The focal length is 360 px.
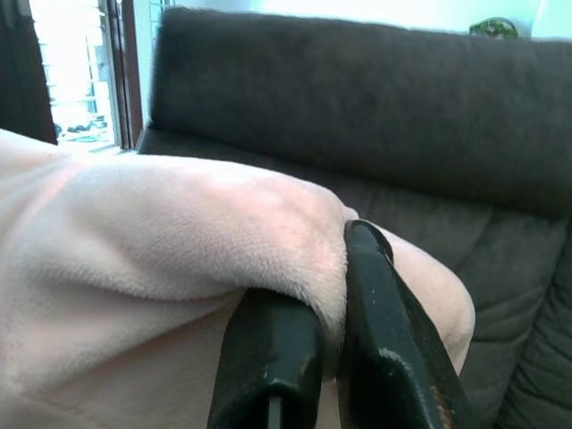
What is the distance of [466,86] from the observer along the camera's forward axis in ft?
1.442

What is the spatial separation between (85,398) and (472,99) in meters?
0.483

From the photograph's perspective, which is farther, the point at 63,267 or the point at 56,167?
the point at 56,167

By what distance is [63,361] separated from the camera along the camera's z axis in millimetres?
74

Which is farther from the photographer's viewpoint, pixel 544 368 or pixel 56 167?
pixel 544 368

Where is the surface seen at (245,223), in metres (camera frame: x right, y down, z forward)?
(-0.007, 0.003, 0.062)

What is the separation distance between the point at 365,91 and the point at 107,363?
0.454m

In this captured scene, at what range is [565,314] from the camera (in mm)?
463

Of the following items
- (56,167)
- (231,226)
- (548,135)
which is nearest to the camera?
(231,226)

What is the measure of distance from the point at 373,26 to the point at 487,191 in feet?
0.889

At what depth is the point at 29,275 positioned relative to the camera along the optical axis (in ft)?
0.241

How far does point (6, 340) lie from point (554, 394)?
61.0 centimetres

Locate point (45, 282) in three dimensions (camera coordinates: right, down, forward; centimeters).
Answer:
(-4.9, 1.6, 7.3)

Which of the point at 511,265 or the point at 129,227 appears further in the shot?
the point at 511,265

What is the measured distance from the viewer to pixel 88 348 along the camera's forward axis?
7.3cm

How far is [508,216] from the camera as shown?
475mm

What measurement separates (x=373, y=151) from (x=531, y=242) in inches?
9.45

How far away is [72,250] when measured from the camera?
7.1 centimetres

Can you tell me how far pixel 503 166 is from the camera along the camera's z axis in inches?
17.57

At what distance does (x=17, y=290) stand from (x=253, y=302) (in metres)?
0.052

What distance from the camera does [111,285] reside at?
68mm

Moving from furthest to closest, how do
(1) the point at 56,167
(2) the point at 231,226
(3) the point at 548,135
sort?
(3) the point at 548,135 > (1) the point at 56,167 > (2) the point at 231,226

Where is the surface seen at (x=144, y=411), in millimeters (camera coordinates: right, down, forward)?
(-33, 48, 84)
